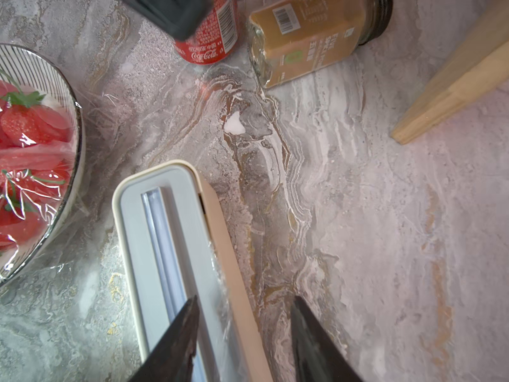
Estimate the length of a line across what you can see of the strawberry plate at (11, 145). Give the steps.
Real span: about 18.0 cm
Opposite edges: (10, 44), (10, 278)
Apparent span = 278 - 44 = 234 px
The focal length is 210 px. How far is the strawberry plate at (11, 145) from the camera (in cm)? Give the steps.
Distance from the camera = focal length * real span / apparent span = 210 * 18.0 / 234 = 16.2 cm
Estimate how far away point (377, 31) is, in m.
0.172
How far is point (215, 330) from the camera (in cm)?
10.6
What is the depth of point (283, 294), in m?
0.161
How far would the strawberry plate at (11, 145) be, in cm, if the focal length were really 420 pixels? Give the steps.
Distance from the camera = focal length * real span / apparent span = 420 * 18.0 / 234 = 32.3 cm
